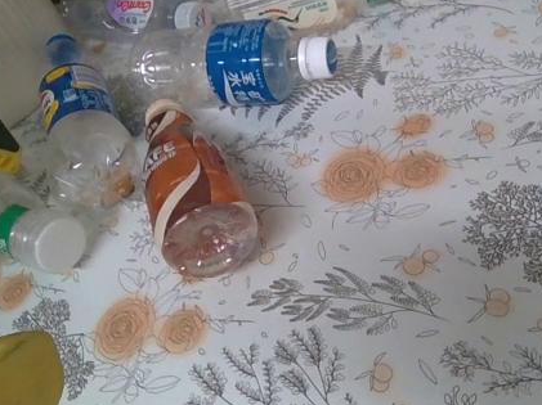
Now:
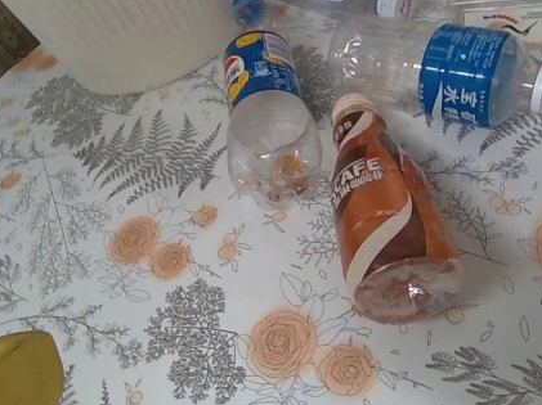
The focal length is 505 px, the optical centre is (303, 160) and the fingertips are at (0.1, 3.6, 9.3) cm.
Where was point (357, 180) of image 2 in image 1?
[156, 163]
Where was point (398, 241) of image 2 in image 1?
[187, 198]
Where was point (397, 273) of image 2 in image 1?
[195, 226]
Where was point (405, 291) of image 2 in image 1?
[212, 245]
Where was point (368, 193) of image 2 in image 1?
[164, 170]
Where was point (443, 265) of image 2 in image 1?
[230, 209]
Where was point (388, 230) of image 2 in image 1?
[179, 192]
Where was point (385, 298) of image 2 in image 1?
[199, 257]
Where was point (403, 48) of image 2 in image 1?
[188, 50]
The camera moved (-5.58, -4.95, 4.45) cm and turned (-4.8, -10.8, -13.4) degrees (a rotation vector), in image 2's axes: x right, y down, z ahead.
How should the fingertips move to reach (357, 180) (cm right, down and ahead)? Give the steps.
Match in image 1: (156, 163)
Lens distortion: small
Corrected for the turn = (156, 163) rotated by (4.8, 10.8, 13.4) degrees = (262, 99)
Parallax in x = 262 - 357 = -95 px
Pixels from centre = 262 - 303 = -41 px
Depth = (focal length * move right - pixels from centre * move ahead) / parallax = (505 * (-5.58) - (-41) * 4.45) / (-95) = (-2817.9 - (-182.45)) / (-95) = -2635.45 / (-95) = 27.7 cm
Right of the camera = (x - centre x) * depth / focal length = (357 - 303) * 27.7 / 505 = 3.0 cm
Down from the camera = (y - centre y) * depth / focal length = (180 - 160) * 27.7 / 505 = 1.1 cm
From the fingertips = (right, down, depth) - fingertips = (3.0, 1.1, 27.7) - (0.1, 3.6, 9.3) = (2.9, -2.5, 18.4) cm
Between the fingers? no
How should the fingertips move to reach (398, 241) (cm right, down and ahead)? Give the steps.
Match in image 1: (187, 198)
Lens distortion: small
Corrected for the turn = (187, 198) rotated by (4.8, 10.8, 13.4) degrees = (283, 139)
Parallax in x = 283 - 398 = -115 px
Pixels from centre = 283 - 303 = -20 px
Depth = (focal length * move right - pixels from centre * move ahead) / parallax = (505 * (-5.58) - (-20) * 4.45) / (-115) = (-2817.9 - (-89)) / (-115) = -2728.9 / (-115) = 23.7 cm
Right of the camera = (x - centre x) * depth / focal length = (398 - 303) * 23.7 / 505 = 4.5 cm
Down from the camera = (y - centre y) * depth / focal length = (241 - 160) * 23.7 / 505 = 3.8 cm
From the fingertips = (right, down, depth) - fingertips = (4.5, 3.8, 23.7) - (0.1, 3.6, 9.3) = (4.4, 0.2, 14.4) cm
Between the fingers? no
